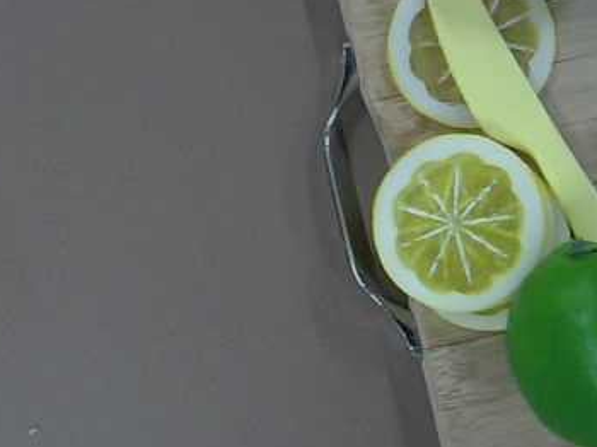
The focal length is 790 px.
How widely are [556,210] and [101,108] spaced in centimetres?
16.8

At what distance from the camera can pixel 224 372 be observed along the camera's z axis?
0.301m

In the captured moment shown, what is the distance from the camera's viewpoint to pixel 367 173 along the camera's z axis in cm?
29.8

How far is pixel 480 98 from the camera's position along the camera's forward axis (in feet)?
0.892

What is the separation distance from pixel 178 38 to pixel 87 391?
0.447ft

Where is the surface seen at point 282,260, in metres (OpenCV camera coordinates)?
(-0.006, 0.014, 0.299)

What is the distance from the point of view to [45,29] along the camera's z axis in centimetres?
28.9

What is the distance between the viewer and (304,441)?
0.998ft

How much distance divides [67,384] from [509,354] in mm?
160

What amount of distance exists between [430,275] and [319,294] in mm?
48

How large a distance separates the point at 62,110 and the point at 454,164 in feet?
0.474

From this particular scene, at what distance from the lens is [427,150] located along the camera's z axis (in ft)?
0.873

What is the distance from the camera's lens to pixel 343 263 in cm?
30.0

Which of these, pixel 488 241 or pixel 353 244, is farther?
pixel 353 244

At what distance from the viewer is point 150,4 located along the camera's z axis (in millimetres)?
290

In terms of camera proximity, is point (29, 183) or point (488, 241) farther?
point (29, 183)

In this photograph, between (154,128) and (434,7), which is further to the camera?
(154,128)

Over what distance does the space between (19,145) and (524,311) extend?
7.39 inches

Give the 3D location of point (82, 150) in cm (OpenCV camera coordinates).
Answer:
(-8.1, -2.7, 29.3)

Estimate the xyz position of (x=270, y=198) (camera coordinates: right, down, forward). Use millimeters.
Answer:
(-11, -9, 297)

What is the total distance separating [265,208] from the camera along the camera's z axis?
0.975ft
